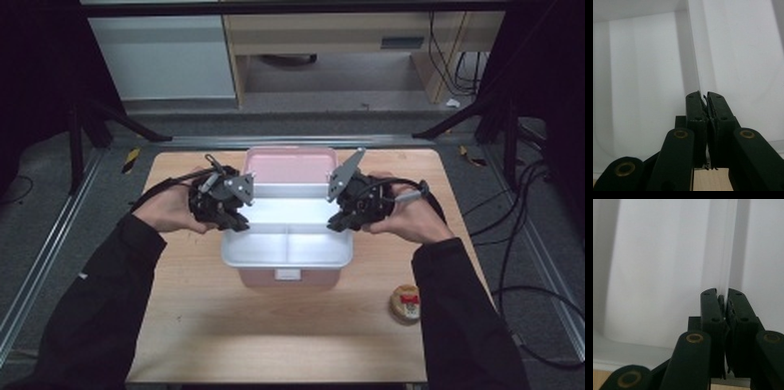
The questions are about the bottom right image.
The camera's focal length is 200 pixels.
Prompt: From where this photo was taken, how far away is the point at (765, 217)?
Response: 6.8in

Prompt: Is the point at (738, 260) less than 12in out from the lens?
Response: yep

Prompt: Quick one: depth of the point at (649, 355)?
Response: 6.2in

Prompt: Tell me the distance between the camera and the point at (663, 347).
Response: 6.8in

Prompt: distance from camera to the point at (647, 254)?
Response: 7.0in

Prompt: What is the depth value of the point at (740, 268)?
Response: 6.8in

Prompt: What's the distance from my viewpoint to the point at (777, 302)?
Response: 6.7in

